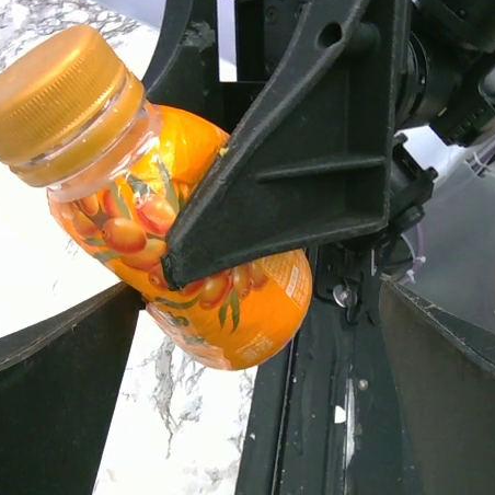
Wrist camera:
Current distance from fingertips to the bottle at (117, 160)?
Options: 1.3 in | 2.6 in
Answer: 2.6 in
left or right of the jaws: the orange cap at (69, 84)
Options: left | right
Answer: left
